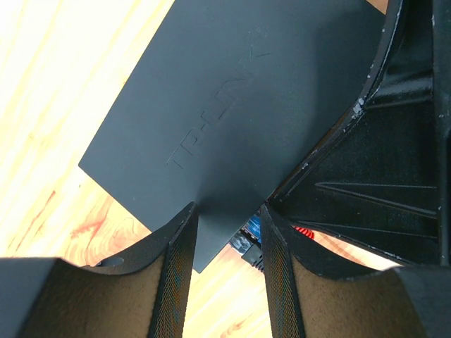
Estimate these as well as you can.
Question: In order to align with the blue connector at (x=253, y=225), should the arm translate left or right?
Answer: Hmm, right.

